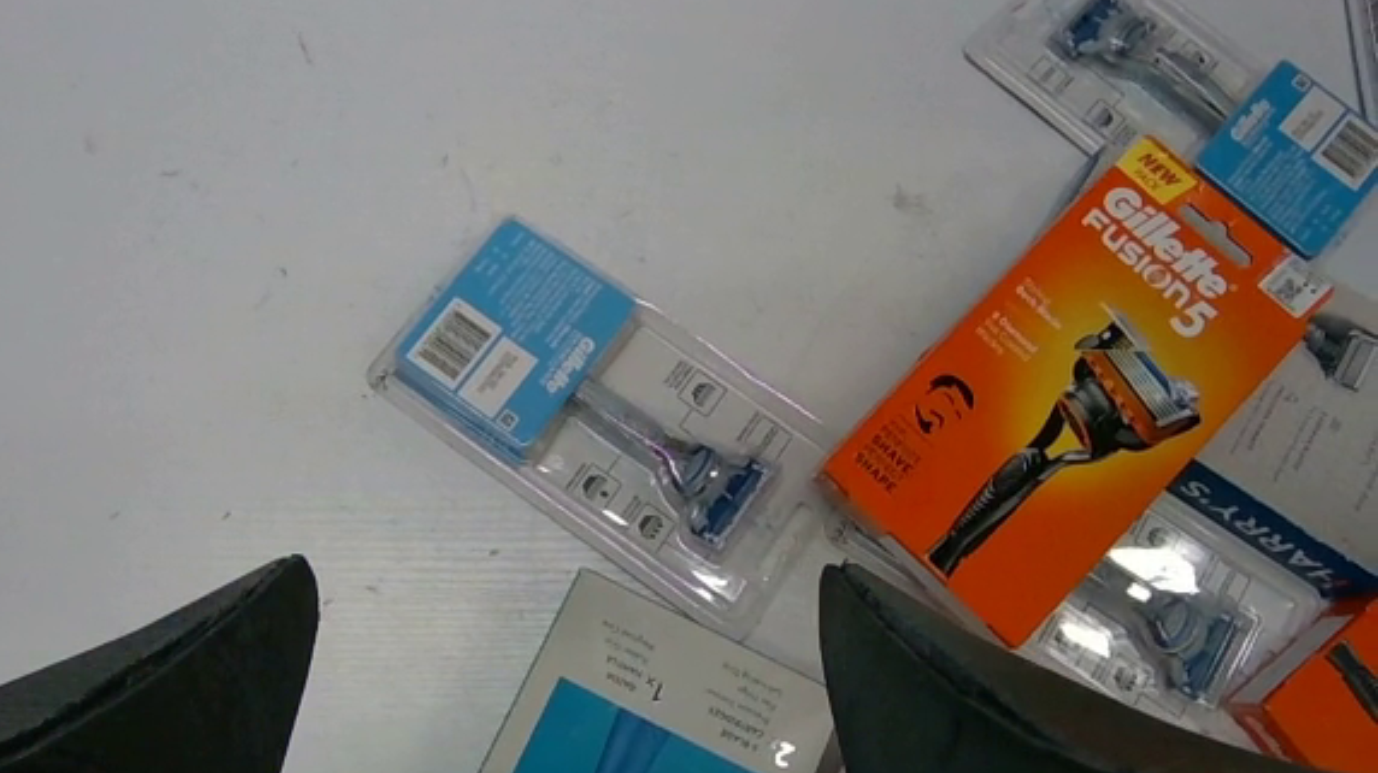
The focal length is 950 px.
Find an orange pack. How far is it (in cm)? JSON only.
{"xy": [1066, 403], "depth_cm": 36.4}
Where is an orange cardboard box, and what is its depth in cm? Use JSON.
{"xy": [1316, 721], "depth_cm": 36.8}
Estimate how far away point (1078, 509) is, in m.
0.357
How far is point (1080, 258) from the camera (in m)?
0.372
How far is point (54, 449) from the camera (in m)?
0.395
